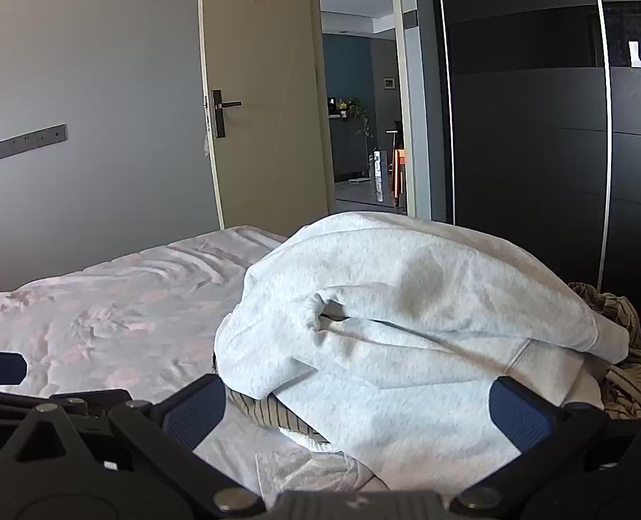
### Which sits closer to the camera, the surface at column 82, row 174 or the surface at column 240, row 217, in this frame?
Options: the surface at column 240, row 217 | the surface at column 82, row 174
the surface at column 82, row 174

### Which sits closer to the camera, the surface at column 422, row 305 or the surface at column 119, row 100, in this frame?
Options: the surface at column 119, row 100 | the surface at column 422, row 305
the surface at column 422, row 305

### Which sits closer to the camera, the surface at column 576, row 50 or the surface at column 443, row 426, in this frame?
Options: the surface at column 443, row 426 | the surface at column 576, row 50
the surface at column 443, row 426

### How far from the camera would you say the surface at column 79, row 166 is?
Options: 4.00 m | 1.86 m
1.86 m

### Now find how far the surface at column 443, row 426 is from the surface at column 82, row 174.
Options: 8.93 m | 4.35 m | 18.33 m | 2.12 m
2.12 m

